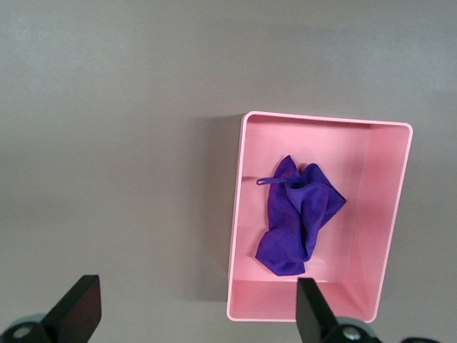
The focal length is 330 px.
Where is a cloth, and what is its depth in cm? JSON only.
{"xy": [298, 214], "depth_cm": 54.5}
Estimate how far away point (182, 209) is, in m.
0.573
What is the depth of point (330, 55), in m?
0.535
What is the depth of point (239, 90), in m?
0.537
